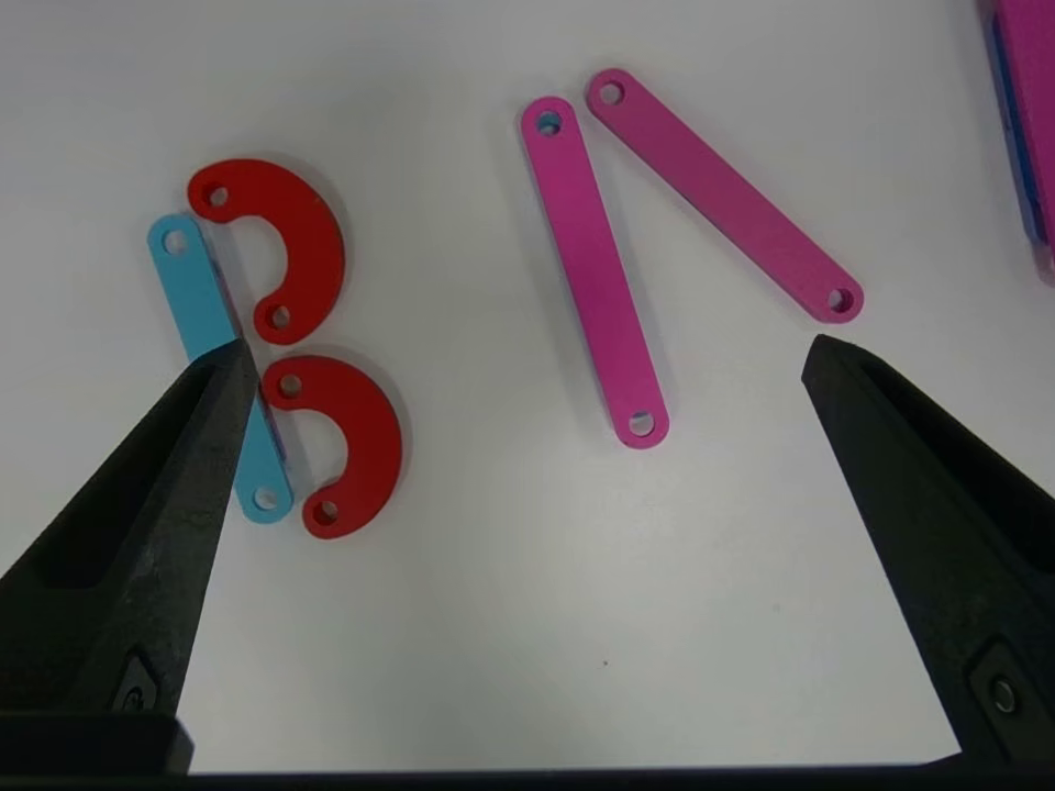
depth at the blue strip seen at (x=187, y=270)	262 millimetres.
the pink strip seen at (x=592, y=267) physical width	20 millimetres.
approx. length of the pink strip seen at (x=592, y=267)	133 millimetres.
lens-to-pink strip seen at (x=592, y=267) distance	258 millimetres.
